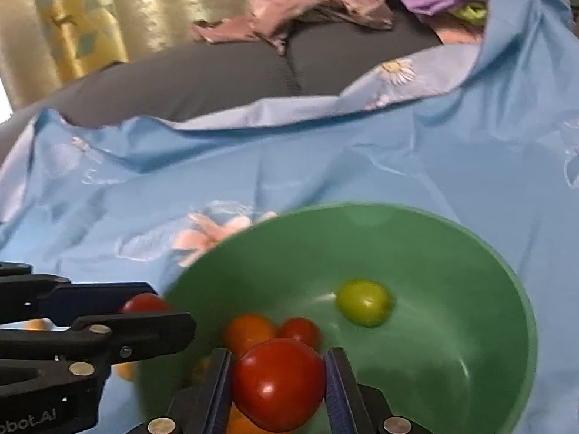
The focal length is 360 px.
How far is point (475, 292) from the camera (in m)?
0.192
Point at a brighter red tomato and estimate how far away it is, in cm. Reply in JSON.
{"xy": [139, 300], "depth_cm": 15.1}
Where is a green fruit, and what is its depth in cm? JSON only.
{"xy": [364, 303], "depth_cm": 24.2}
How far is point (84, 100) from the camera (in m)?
0.564
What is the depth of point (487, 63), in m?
0.424
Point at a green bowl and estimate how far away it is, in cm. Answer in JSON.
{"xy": [452, 359], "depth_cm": 20.4}
